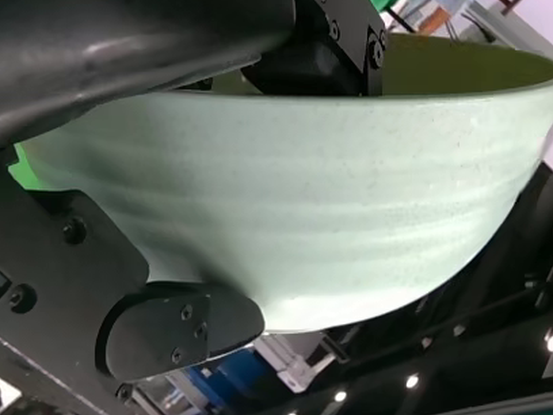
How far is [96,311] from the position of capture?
0.079 m

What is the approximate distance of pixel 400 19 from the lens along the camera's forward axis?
989 millimetres

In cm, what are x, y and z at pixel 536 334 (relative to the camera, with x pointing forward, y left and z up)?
(412.2, -204.8, -100.1)

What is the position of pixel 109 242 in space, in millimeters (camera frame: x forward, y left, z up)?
(82, 25, -5)

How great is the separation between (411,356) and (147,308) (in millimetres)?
5677

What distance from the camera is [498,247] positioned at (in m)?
5.174

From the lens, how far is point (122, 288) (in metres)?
0.084

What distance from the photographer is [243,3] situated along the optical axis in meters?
0.067

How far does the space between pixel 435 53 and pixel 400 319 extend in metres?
6.080

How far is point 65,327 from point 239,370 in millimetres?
7482

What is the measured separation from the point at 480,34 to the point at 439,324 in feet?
14.538

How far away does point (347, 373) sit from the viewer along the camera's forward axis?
612.1cm

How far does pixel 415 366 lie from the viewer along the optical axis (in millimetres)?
5174

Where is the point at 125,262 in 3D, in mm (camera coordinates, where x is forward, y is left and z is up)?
(84, 23, -8)

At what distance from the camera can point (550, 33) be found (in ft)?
5.809

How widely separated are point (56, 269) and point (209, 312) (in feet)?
0.105

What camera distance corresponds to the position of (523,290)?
466.3cm
